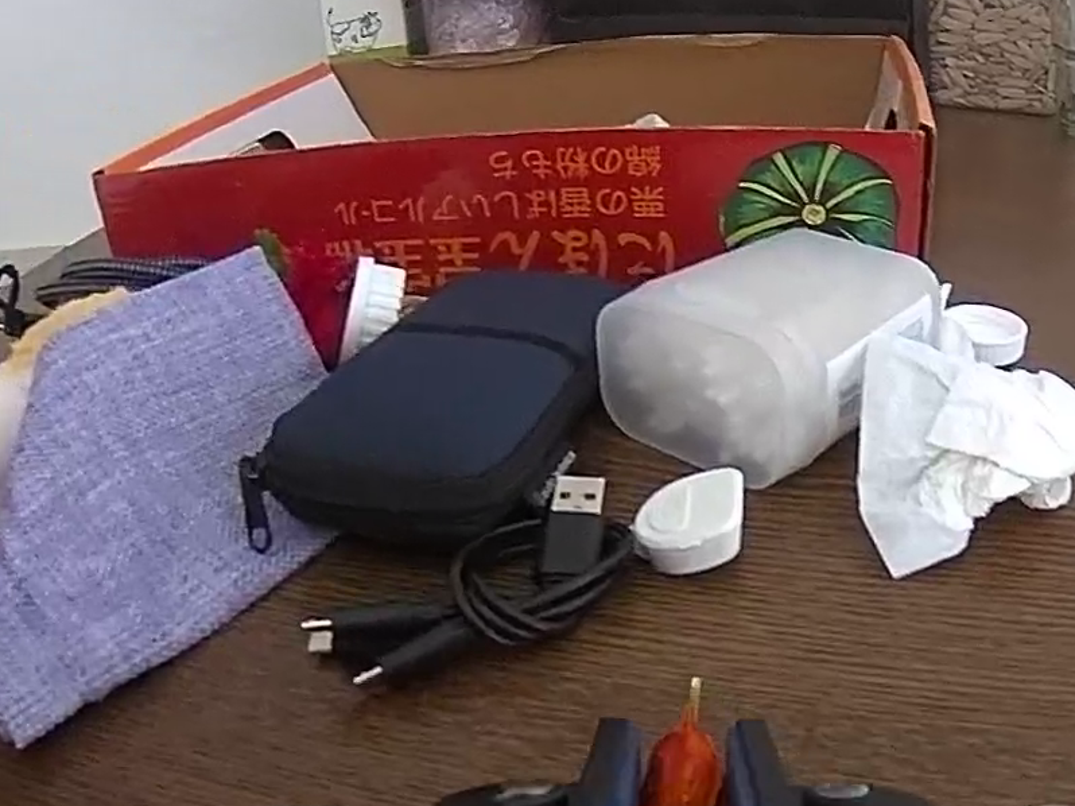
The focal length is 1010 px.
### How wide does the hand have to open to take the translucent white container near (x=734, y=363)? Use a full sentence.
The real width of the translucent white container near (x=734, y=363) is roughly 9.9 cm.

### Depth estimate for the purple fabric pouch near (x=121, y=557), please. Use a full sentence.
The range from the camera to the purple fabric pouch near (x=121, y=557) is 21.4 cm.

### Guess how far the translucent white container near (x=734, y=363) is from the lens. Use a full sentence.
The distance between the camera and the translucent white container near (x=734, y=363) comes out to 24.6 cm.

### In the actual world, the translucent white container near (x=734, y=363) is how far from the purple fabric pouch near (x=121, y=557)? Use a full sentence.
Between the translucent white container near (x=734, y=363) and the purple fabric pouch near (x=121, y=557), the distance is 15.8 cm.

